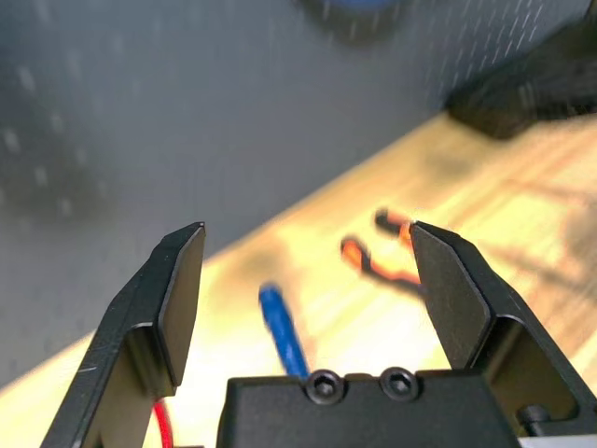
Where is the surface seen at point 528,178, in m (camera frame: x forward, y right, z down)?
(0.359, 0.231, -0.047)

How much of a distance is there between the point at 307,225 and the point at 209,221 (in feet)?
0.309

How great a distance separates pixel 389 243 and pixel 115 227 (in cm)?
21.9

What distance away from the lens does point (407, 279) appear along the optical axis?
0.950 ft

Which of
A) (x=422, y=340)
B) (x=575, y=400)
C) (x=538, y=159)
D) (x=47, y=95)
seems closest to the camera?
(x=575, y=400)

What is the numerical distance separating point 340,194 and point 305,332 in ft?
0.496

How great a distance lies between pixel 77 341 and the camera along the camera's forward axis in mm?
276

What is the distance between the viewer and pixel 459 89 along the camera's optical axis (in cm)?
42.4

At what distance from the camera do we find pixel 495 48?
17.13 inches

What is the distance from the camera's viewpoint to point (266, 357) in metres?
0.259

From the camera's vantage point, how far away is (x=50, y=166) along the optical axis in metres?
0.202

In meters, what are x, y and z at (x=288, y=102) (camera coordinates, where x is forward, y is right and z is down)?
(0.284, -0.006, -0.096)

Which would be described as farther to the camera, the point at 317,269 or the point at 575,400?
the point at 317,269

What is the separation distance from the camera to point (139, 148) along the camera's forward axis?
22.9 cm

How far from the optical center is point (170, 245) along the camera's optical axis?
0.104 metres

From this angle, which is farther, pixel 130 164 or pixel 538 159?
pixel 538 159

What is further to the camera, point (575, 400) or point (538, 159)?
point (538, 159)

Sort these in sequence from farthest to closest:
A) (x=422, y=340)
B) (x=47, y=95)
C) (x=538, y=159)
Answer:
(x=538, y=159) → (x=422, y=340) → (x=47, y=95)

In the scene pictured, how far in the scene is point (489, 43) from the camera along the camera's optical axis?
42.2cm

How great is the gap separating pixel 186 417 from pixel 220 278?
0.109 metres

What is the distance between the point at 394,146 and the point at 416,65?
8.5 centimetres

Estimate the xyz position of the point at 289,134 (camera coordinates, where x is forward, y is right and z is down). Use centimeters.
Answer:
(30.2, -0.6, -7.5)

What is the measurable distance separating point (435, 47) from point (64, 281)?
38.5 centimetres
